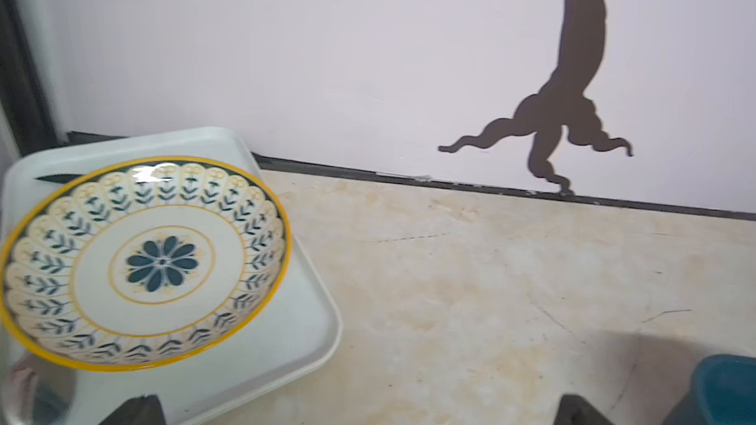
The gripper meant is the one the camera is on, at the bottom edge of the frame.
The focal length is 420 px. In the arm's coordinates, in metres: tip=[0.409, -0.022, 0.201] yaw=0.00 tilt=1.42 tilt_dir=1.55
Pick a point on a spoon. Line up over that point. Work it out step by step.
Spoon: at (37, 385)
Spot straight below the gripper: below the picture
Gap right in the picture ≈ -0.168 m
Gap up in the picture ≈ 0.094 m
Picture right, in the arm's axes = (cos(yaw), sin(yaw)) = (cos(0.00), sin(0.00)) = (1.000, 0.000)
Picture up, in the arm's axes = (-sin(yaw), cos(yaw)) = (0.000, 1.000)
Move = gap right * picture right + gap up * picture up = -0.168 * (1.000, 0.000) + 0.094 * (0.000, 1.000) = (-0.168, 0.094) m
Goal = tip + move = (0.409, -0.022) + (-0.168, 0.094) = (0.241, 0.072) m
Distance to move = sqrt((-0.168)^2 + 0.094^2) = 0.193 m
Already lined up (within 0.02 m)? 0.193 >= 0.02, so no
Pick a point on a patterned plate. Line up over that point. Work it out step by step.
Patterned plate: at (146, 260)
Spot straight below the gripper: below the picture
Gap right in the picture ≈ -0.141 m
Gap up in the picture ≈ 0.193 m
Picture right, in the arm's axes = (cos(yaw), sin(yaw)) = (cos(0.00), sin(0.00)) = (1.000, 0.000)
Picture up, in the arm's axes = (-sin(yaw), cos(yaw)) = (0.000, 1.000)
Move = gap right * picture right + gap up * picture up = -0.141 * (1.000, 0.000) + 0.193 * (0.000, 1.000) = (-0.141, 0.193) m
Goal = tip + move = (0.409, -0.022) + (-0.141, 0.193) = (0.268, 0.171) m
Distance to move = sqrt((-0.141)^2 + 0.193^2) = 0.239 m
Already lined up (within 0.02 m)? 0.239 >= 0.02, so no
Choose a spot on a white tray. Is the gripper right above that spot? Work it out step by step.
White tray: at (288, 342)
Spot straight below the gripper: below the picture
Gap right in the picture ≈ -0.020 m
Gap up in the picture ≈ 0.141 m
Picture right, in the arm's axes = (cos(yaw), sin(yaw)) = (cos(0.00), sin(0.00)) = (1.000, 0.000)
Picture up, in the arm's axes = (-sin(yaw), cos(yaw)) = (0.000, 1.000)
Move = gap right * picture right + gap up * picture up = -0.020 * (1.000, 0.000) + 0.141 * (0.000, 1.000) = (-0.020, 0.141) m
Goal = tip + move = (0.409, -0.022) + (-0.020, 0.141) = (0.389, 0.119) m
Distance to move = sqrt((-0.020)^2 + 0.141^2) = 0.142 m
Lined up (within 0.02 m)? 0.142 >= 0.02, so no
